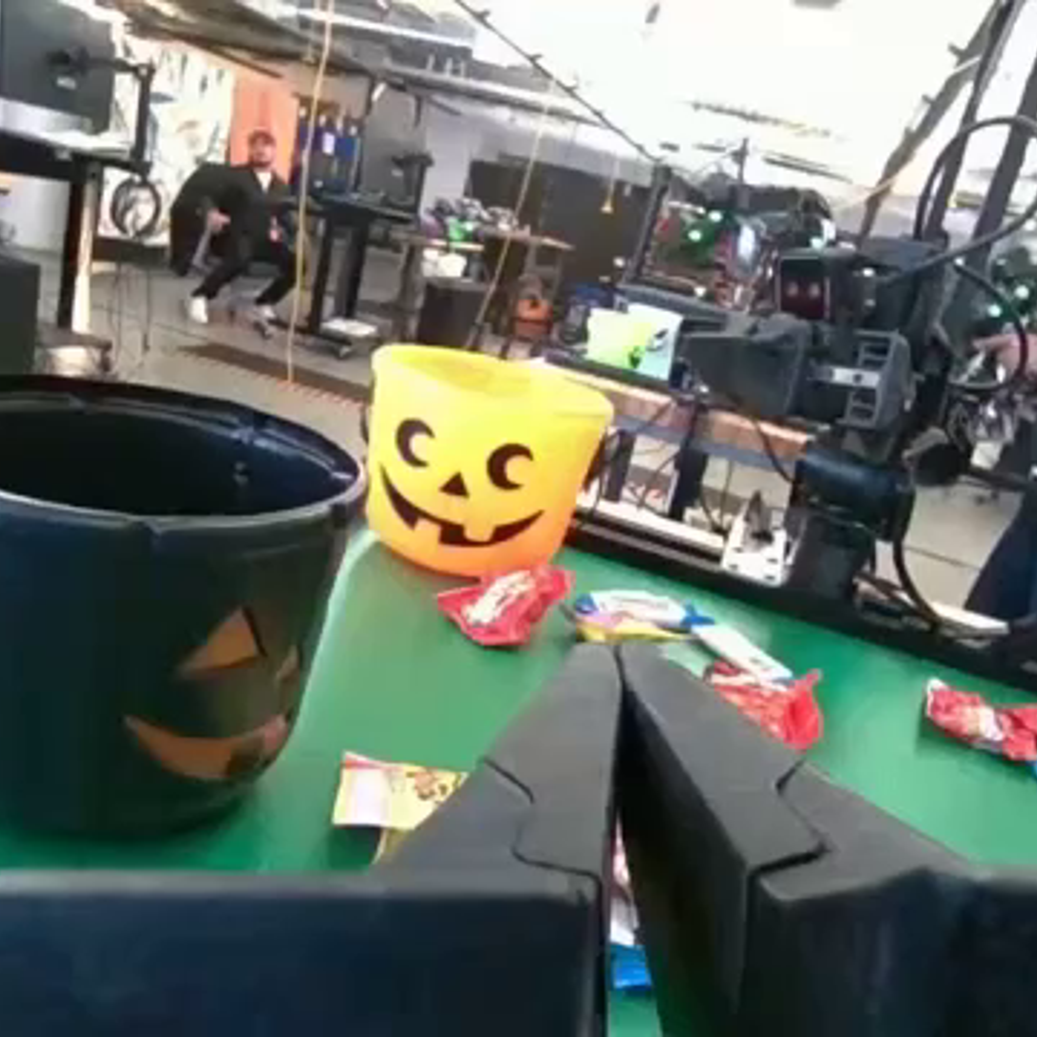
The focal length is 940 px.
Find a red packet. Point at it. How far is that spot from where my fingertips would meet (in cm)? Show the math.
Where the fingertips would meet: at (623, 690), depth ≈ 11.0 cm
Red packet: at (502, 606), depth ≈ 57.7 cm
Forward = object depth - fingertip depth = 57.7 - 11.0 = 46.7 cm
Right of the fingertips ≈ -3.1 cm
Down from the fingertips ≈ 3.0 cm
Straight-line distance = √(forward² + right² + down²) = √(46.7² + (-3.1)² + 3.0²) = 46.9 cm
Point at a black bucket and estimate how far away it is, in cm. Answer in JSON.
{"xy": [105, 517], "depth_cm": 26.7}
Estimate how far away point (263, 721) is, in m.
0.341
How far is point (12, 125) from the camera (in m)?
3.376
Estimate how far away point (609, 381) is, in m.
1.869
